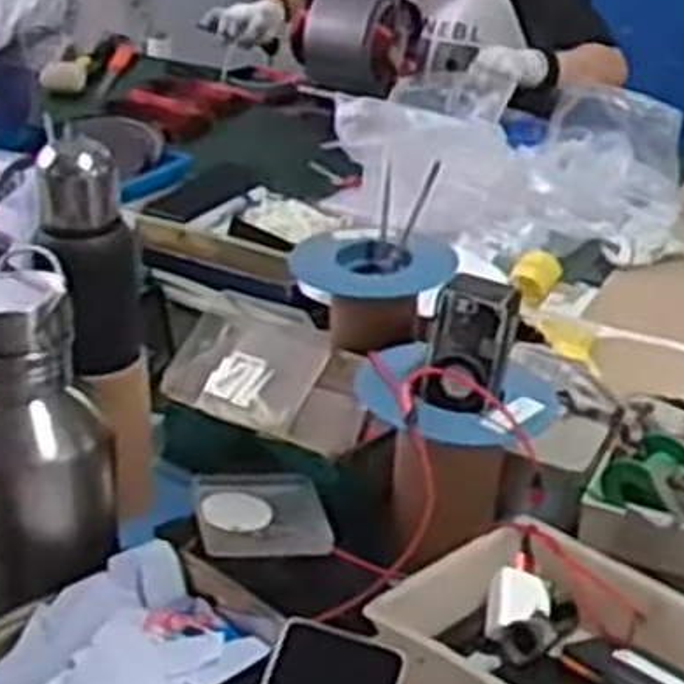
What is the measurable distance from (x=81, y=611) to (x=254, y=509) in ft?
0.631

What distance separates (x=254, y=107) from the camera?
217.7 cm

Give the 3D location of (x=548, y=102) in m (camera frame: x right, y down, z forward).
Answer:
(0.330, -0.383, 2.076)

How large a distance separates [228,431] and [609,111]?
39.23 inches

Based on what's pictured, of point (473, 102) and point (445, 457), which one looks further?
point (473, 102)

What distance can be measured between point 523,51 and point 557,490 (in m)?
1.127

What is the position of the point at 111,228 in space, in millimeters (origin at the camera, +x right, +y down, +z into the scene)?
(-176, -86, 993)

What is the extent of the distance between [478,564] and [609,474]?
0.205m

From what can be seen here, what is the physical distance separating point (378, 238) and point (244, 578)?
41.3 centimetres

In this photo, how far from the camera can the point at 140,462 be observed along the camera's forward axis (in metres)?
1.105

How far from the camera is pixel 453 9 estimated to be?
7.081ft

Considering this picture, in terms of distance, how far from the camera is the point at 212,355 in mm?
1178

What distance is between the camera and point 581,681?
33.99 inches

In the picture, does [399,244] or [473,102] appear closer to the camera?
[399,244]

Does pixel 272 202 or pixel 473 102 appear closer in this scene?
pixel 272 202

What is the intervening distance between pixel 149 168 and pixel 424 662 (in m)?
0.975

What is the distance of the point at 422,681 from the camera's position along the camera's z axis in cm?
83.6

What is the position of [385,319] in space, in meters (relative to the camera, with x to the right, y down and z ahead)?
(0.043, -0.022, 1.276)

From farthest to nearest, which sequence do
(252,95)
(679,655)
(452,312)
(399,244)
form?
(252,95)
(399,244)
(452,312)
(679,655)

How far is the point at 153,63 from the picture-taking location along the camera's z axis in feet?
7.888

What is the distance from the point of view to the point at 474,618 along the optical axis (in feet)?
3.063

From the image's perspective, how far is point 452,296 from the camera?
95.6cm

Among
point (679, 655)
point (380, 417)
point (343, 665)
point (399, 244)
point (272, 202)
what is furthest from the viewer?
point (272, 202)
